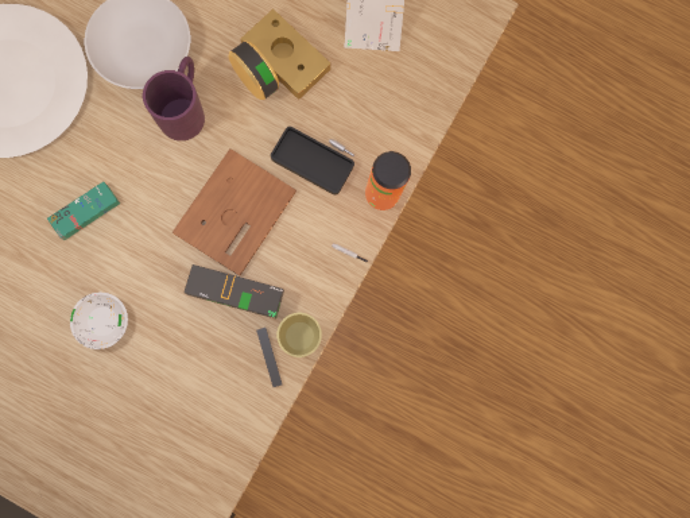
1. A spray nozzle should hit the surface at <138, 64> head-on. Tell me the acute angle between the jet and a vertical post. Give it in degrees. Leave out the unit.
0
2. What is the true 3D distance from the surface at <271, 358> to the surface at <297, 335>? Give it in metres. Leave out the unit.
0.050
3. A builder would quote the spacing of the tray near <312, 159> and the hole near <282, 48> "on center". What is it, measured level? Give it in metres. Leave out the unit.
0.180
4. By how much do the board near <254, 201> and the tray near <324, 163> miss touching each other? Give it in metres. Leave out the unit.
0.020
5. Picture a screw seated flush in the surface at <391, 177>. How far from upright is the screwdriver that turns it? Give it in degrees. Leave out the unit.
1
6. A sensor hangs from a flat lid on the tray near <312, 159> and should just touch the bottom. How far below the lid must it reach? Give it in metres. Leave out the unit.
0.010
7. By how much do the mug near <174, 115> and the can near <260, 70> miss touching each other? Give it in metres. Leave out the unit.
0.052
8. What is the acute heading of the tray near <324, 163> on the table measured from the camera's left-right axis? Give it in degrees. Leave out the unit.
29
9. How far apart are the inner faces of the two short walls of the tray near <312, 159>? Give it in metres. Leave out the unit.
0.112
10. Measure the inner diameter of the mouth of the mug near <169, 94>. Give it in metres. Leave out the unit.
0.066
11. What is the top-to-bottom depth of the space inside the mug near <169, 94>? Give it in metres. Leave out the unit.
0.093
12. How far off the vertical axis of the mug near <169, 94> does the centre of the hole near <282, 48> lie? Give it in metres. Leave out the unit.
0.188
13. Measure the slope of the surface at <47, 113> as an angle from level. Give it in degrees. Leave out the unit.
15
